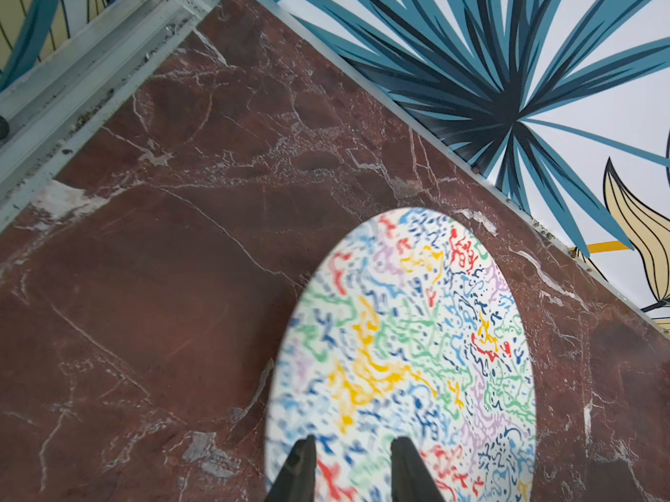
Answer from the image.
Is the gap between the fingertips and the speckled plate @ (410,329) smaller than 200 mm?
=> yes
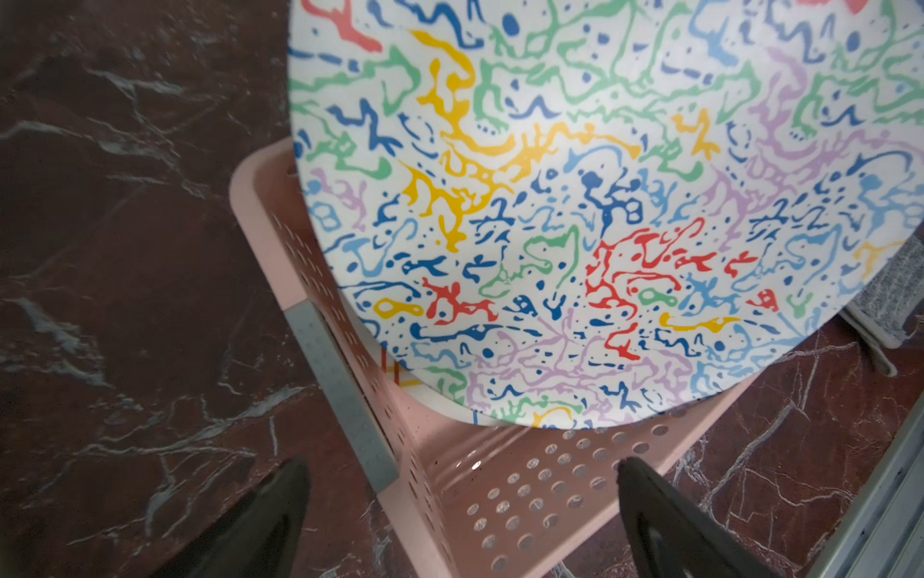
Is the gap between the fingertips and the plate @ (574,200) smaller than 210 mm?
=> yes
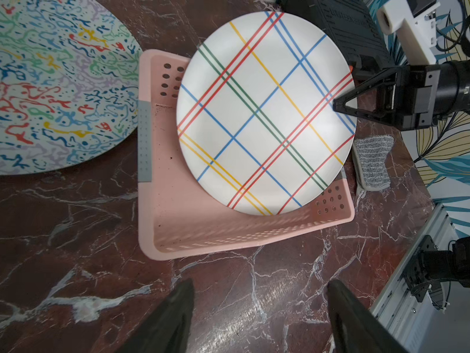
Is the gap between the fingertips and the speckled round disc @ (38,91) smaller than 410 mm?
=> yes
